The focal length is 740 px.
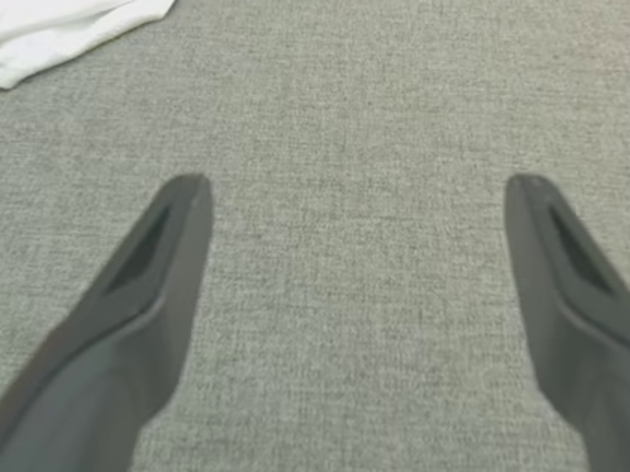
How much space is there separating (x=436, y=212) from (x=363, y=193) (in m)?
0.02

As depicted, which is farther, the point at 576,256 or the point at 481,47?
the point at 481,47

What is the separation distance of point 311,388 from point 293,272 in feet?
0.10

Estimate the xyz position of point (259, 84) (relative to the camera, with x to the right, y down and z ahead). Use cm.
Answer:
(-1.8, -4.9, 23.8)

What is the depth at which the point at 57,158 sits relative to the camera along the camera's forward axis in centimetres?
21.9

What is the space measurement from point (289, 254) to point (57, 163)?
7.7 centimetres

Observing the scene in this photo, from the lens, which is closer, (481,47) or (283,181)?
(283,181)

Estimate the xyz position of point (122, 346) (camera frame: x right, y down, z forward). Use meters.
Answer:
(-0.020, 0.011, 0.079)

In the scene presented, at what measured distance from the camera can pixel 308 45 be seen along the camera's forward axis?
0.821 feet

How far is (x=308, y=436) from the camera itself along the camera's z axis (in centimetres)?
16.8

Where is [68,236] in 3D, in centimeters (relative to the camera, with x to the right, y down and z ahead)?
(-6.6, 0.0, 20.1)

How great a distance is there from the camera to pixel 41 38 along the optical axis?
24.2 centimetres

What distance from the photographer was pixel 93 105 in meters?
0.23

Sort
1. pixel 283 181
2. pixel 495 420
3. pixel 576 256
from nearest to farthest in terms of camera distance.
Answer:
pixel 576 256 < pixel 495 420 < pixel 283 181

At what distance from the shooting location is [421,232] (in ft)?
0.66

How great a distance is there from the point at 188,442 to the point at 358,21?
159 mm

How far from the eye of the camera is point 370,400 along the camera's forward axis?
6.79 inches

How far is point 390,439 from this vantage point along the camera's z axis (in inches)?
6.58

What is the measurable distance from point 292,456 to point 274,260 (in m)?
0.05

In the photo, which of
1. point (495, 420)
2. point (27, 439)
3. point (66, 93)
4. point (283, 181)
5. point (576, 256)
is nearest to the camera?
point (27, 439)

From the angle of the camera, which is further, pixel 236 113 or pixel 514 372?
pixel 236 113

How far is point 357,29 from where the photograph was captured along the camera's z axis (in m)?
0.26

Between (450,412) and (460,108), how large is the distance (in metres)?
0.10
